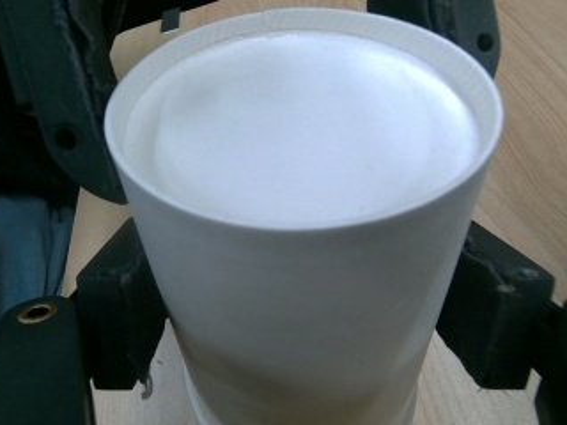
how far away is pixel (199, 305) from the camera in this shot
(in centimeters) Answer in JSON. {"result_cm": 5.8}
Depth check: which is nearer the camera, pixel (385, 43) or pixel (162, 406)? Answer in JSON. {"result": "pixel (385, 43)"}
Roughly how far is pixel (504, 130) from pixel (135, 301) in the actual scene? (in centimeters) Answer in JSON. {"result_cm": 23.9}
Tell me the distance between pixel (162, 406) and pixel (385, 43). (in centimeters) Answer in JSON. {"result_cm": 17.6}
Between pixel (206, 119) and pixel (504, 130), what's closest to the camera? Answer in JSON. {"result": "pixel (206, 119)"}
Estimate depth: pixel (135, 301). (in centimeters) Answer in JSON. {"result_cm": 6.7}
